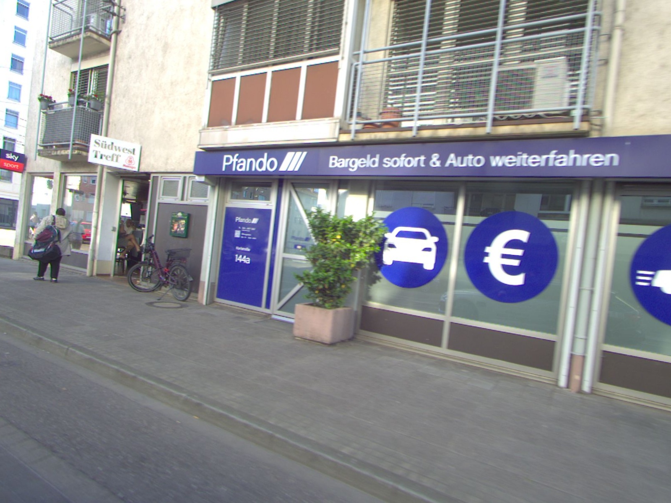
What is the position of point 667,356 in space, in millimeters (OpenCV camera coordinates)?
(3756, 1144, 4658)

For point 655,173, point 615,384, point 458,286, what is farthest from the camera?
point 458,286

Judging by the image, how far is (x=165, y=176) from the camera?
9340 mm

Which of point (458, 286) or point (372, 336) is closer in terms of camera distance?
point (458, 286)

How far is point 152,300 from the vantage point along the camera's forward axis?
8.23 metres

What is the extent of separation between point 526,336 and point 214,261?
5.81 metres

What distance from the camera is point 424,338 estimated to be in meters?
6.09

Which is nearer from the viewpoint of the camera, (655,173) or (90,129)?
(655,173)

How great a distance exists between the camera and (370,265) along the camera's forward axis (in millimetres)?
6934

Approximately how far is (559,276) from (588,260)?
45cm

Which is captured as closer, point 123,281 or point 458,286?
point 458,286

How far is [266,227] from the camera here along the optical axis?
7759mm

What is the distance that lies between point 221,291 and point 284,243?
1811 millimetres

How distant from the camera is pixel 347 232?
6261 millimetres

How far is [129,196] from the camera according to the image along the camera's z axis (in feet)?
53.0

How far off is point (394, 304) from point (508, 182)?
7.71 feet

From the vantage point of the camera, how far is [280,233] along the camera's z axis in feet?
24.7

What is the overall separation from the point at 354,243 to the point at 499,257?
2.07 m

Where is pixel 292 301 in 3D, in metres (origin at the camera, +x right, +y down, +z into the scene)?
(-0.77, 0.86, 7.38)

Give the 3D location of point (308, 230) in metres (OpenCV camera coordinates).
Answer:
(-0.44, -0.31, 6.58)

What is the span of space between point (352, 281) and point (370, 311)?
76cm

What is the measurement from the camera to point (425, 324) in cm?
612

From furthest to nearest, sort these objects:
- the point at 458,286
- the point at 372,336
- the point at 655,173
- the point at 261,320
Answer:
the point at 261,320 → the point at 372,336 → the point at 458,286 → the point at 655,173
